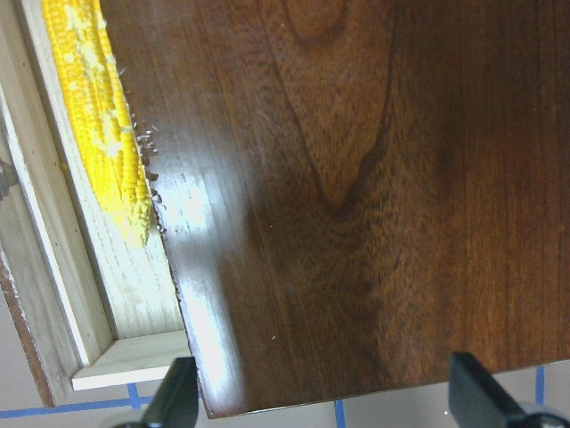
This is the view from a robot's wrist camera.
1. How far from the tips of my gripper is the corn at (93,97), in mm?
roughly 204 mm
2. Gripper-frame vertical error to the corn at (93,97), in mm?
up: 118 mm
